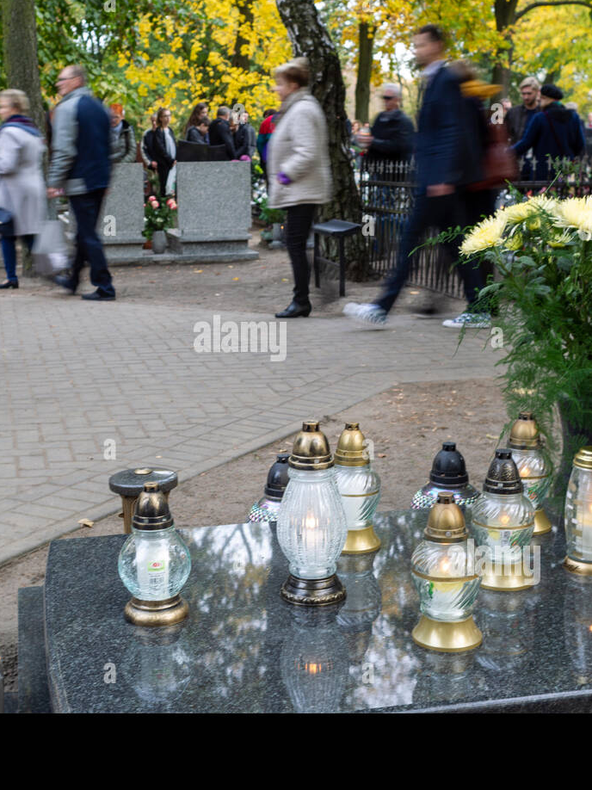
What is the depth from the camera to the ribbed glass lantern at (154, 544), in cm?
302.0
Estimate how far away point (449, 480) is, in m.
3.998
